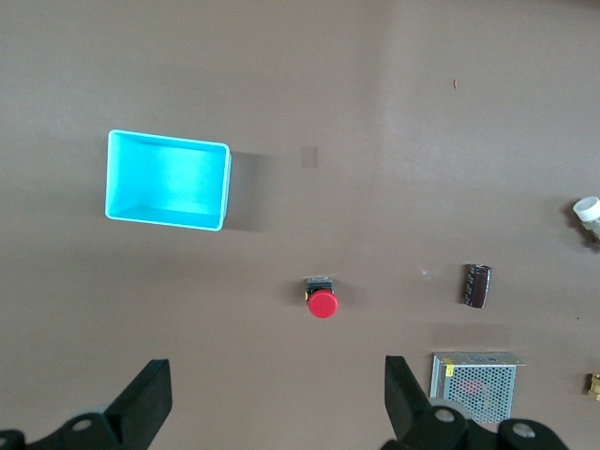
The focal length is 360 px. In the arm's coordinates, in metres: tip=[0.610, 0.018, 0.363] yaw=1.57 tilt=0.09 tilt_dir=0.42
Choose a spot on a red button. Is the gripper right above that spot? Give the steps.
Red button: pixel (323, 300)
Spot straight below the gripper: (286, 228)
Offset right in the image ~ 0.046 m
Offset up in the image ~ -0.084 m
Image right, in the arm's axes = (cos(yaw), sin(yaw)) = (cos(1.57), sin(1.57)) = (0.001, 1.000)
Image up, in the arm's axes = (-sin(yaw), cos(yaw)) = (-1.000, 0.001)
Move = offset right * image right + offset up * image up = 0.046 * (0.001, 1.000) + (-0.084) * (-1.000, 0.001) = (0.084, 0.046) m
Goal = tip + move = (0.610, 0.018) + (0.084, 0.046) = (0.694, 0.064) m
Distance to move = sqrt(0.084**2 + 0.046**2) = 0.096 m
Lined up (within 0.02 m)? 0.096 >= 0.02, so no
